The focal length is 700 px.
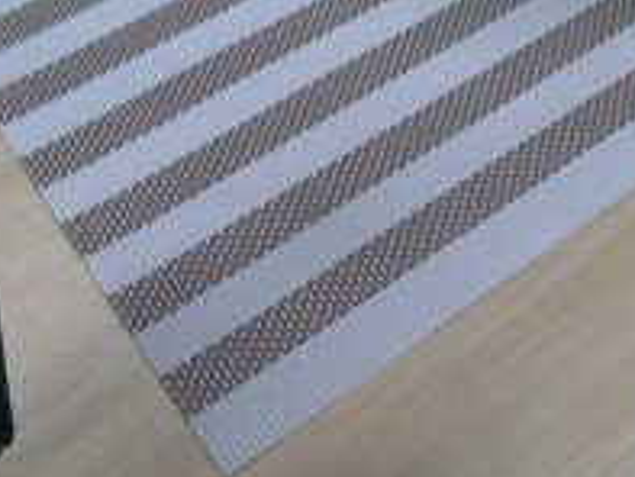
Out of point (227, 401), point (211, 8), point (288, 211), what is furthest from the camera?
point (211, 8)

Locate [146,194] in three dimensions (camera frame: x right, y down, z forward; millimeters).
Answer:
(-42, -11, 171)

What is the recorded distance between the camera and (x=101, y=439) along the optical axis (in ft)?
0.475

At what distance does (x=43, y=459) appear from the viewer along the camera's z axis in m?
0.142

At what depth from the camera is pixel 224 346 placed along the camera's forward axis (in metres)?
0.156

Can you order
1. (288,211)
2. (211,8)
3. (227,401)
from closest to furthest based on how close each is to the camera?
(227,401)
(288,211)
(211,8)

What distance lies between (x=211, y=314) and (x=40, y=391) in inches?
1.62

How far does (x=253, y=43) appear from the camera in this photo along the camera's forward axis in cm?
19.4

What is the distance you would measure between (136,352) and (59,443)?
0.083 ft

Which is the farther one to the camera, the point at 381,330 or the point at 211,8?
the point at 211,8

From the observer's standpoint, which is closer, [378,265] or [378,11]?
[378,265]

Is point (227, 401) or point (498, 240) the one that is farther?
point (498, 240)

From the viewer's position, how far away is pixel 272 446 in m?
0.147

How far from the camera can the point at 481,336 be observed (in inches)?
6.34

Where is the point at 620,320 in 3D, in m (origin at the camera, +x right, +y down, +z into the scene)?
(0.070, 0.019, 0.165)

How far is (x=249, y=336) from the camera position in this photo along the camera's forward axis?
0.515 feet

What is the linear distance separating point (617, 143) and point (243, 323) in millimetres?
107

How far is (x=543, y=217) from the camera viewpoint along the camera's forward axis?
0.175 metres

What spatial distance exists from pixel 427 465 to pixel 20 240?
0.352 ft

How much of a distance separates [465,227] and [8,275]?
11.0 centimetres

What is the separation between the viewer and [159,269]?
163mm

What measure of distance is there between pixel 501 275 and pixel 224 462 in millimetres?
77

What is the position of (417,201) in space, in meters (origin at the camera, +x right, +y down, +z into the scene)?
(0.024, -0.009, 0.175)
